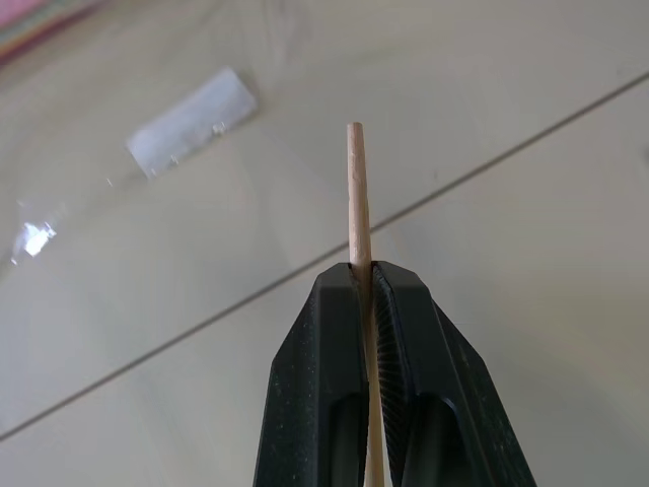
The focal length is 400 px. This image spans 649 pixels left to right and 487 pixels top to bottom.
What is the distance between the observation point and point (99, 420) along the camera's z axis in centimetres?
13.8

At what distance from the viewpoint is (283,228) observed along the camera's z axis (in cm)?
14.5

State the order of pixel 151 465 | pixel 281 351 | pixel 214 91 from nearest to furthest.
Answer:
1. pixel 281 351
2. pixel 151 465
3. pixel 214 91

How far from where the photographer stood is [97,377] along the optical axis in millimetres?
143

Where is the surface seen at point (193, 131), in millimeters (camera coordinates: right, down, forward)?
(-53, -45, 162)

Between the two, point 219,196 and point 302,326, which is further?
point 219,196

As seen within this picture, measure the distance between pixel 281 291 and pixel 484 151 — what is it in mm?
86

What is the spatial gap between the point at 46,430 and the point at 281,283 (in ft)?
0.325

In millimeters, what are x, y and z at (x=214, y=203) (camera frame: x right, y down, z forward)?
(-42, -15, 153)

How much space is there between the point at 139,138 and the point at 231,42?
0.056 m

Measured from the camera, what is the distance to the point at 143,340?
143 millimetres

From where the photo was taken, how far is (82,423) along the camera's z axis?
0.139 metres

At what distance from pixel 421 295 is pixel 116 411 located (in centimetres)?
12.0

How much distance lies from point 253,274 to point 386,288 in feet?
0.241

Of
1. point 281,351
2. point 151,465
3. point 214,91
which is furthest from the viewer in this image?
point 214,91

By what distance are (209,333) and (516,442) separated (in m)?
0.107

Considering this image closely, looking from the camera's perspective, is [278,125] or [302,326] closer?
[302,326]

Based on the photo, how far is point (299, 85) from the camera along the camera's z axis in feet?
0.522

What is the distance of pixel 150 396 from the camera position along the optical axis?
0.138 metres

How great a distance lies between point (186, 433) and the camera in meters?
0.132

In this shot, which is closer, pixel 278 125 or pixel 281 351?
pixel 281 351

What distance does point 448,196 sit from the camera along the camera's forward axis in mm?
137

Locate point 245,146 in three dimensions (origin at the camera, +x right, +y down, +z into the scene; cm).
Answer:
(-3.1, -3.7, 15.7)
